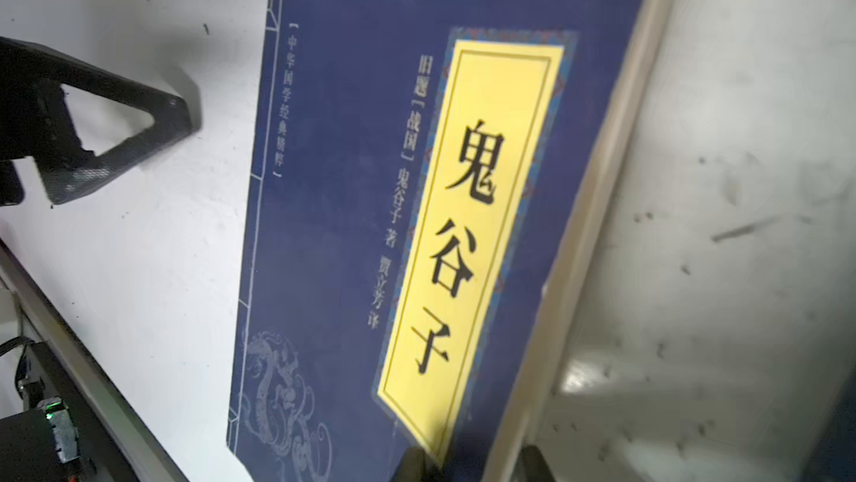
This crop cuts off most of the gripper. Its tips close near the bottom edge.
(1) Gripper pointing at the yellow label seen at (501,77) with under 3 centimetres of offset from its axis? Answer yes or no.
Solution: No.
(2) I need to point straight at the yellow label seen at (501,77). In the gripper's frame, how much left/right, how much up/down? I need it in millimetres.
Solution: Right by 8 millimetres / up by 78 millimetres.
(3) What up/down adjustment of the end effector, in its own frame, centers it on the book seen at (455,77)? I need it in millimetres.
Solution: Up by 77 millimetres.
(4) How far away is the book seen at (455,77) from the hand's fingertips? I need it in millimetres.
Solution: 87 millimetres.
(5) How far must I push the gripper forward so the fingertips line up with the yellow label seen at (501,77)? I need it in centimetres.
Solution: 3.1 centimetres.
